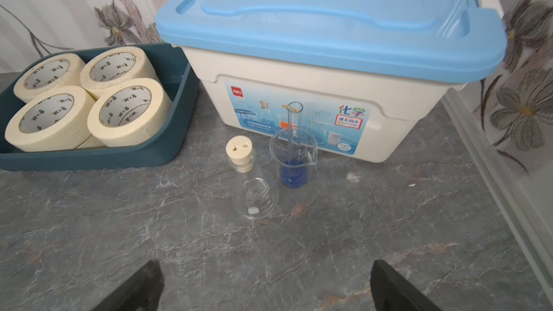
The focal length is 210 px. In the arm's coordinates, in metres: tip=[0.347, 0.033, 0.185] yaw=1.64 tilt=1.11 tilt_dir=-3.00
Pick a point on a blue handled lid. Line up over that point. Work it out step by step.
Blue handled lid: pixel (403, 22)
Going straight down, the gripper lands at: (285, 302)
Error right in the picture: about 0.119 m
Error up in the picture: about 0.177 m
Picture right, in the arm's axes = (cos(yaw), sin(yaw)) = (cos(1.64), sin(1.64)) = (-0.069, 0.998)
Picture up, in the arm's axes = (-sin(yaw), cos(yaw)) = (-0.998, -0.069)
Move = error right * picture right + error up * picture up = 0.119 * (-0.069, 0.998) + 0.177 * (-0.998, -0.069) = (-0.185, 0.107) m
New position = tip + move = (0.347, 0.033) + (-0.185, 0.107) = (0.162, 0.140) m
Length of the move = sqrt((-0.185)^2 + 0.107^2) = 0.214 m
Lined up to begin with (within 0.02 m)? 0.214 >= 0.02, so no
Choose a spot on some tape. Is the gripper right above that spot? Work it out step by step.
Tape: pixel (128, 114)
Going straight down, the gripper lands at: (285, 302)
Error right in the picture: about -0.243 m
Error up in the picture: about 0.235 m
Picture right, in the arm's axes = (cos(yaw), sin(yaw)) = (cos(1.64), sin(1.64)) = (-0.069, 0.998)
Picture up, in the arm's axes = (-sin(yaw), cos(yaw)) = (-0.998, -0.069)
Move = error right * picture right + error up * picture up = -0.243 * (-0.069, 0.998) + 0.235 * (-0.998, -0.069) = (-0.218, -0.259) m
New position = tip + move = (0.347, 0.033) + (-0.218, -0.259) = (0.129, -0.226) m
Length of the move = sqrt((-0.218)^2 + (-0.259)^2) = 0.339 m
Lined up (within 0.02 m)? 0.339 >= 0.02, so no
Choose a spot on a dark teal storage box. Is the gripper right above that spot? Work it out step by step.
Dark teal storage box: pixel (107, 159)
Going straight down, the gripper lands at: (285, 302)
Error right in the picture: about -0.254 m
Error up in the picture: about 0.162 m
Picture right, in the arm's axes = (cos(yaw), sin(yaw)) = (cos(1.64), sin(1.64)) = (-0.069, 0.998)
Picture up, in the arm's axes = (-sin(yaw), cos(yaw)) = (-0.998, -0.069)
Move = error right * picture right + error up * picture up = -0.254 * (-0.069, 0.998) + 0.162 * (-0.998, -0.069) = (-0.144, -0.265) m
New position = tip + move = (0.347, 0.033) + (-0.144, -0.265) = (0.203, -0.232) m
Length of the move = sqrt((-0.144)^2 + (-0.265)^2) = 0.302 m
Lined up (within 0.02 m)? 0.302 >= 0.02, so no
